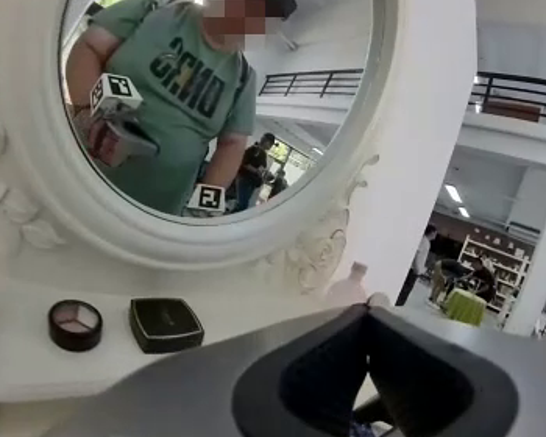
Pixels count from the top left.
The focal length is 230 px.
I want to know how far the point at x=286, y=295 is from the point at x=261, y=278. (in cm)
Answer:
approx. 7.7 cm
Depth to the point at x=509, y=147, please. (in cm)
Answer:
approx. 178.6 cm
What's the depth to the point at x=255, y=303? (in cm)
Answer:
approx. 39.3 cm
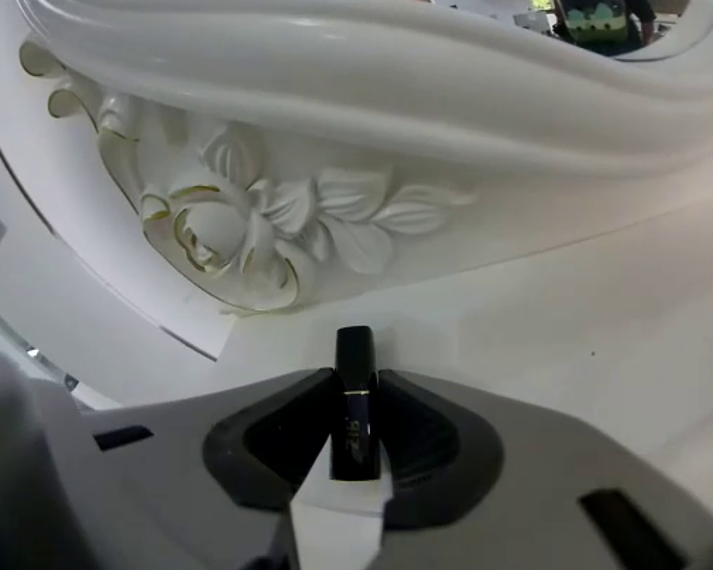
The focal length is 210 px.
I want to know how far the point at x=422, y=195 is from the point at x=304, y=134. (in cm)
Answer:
approx. 5.7 cm
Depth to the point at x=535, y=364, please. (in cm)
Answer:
approx. 8.0 cm
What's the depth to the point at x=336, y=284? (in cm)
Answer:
approx. 14.4 cm
